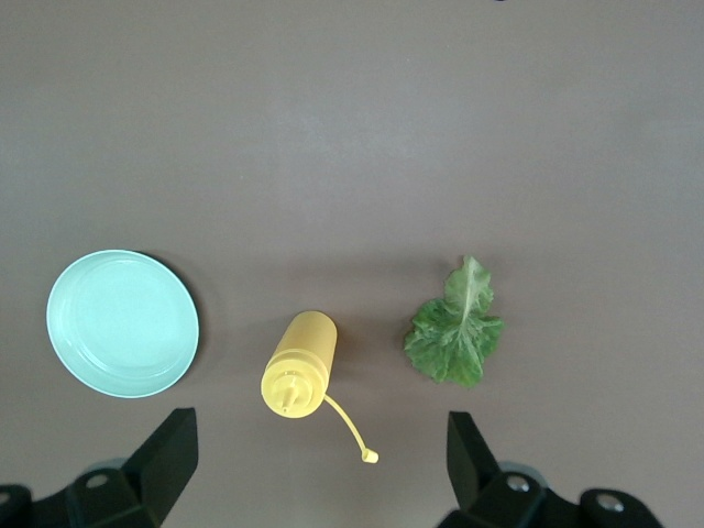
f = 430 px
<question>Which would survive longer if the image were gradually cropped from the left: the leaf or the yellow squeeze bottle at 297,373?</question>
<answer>the leaf</answer>
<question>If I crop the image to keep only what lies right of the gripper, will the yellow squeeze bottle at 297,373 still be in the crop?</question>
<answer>no</answer>
